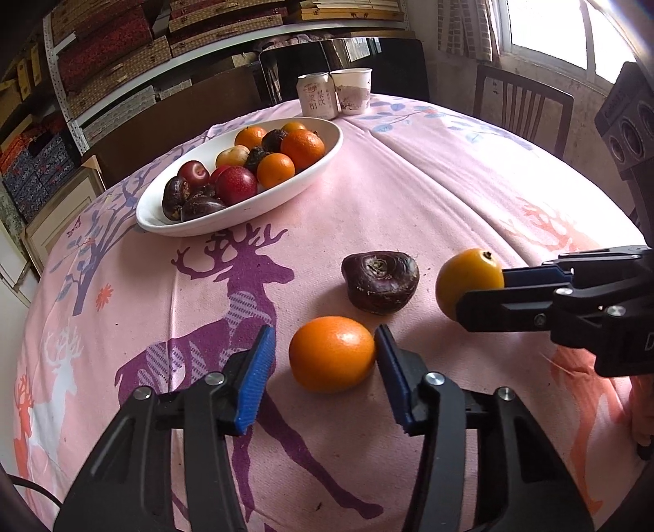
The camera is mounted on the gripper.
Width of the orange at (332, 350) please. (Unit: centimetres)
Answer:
4 centimetres
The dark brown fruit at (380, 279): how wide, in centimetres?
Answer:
4 centimetres
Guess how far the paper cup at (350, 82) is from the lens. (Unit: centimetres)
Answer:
33 centimetres
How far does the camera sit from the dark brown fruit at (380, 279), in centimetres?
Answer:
13 centimetres
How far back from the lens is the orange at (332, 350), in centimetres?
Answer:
10 centimetres
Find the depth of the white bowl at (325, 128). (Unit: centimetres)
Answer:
28 centimetres
